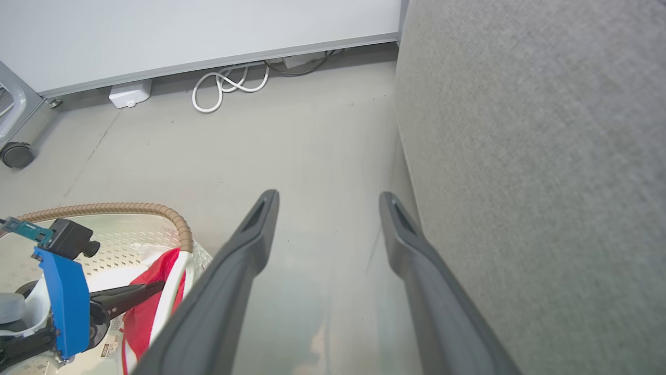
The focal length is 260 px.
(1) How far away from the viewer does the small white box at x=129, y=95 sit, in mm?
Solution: 643
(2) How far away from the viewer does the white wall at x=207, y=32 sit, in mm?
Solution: 534
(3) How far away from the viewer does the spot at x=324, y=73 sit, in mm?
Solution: 642
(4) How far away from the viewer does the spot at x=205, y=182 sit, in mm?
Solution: 488
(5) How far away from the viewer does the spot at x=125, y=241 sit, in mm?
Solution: 335
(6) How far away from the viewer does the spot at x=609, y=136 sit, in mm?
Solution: 81
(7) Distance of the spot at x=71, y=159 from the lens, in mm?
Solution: 569
